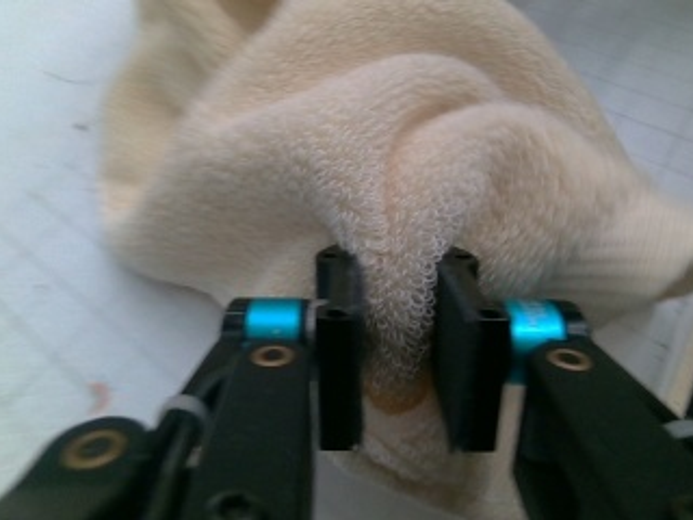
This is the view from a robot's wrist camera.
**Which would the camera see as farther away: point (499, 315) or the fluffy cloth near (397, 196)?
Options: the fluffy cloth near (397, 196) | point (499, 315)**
the fluffy cloth near (397, 196)

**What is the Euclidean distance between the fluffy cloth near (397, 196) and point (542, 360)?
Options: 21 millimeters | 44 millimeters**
44 millimeters

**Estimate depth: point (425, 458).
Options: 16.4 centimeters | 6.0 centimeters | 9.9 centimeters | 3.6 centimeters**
9.9 centimeters

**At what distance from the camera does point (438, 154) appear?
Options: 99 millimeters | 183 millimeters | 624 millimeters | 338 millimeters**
99 millimeters

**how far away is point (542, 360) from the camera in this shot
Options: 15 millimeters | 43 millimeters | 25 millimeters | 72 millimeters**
72 millimeters

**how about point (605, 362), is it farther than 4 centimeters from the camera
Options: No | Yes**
Yes

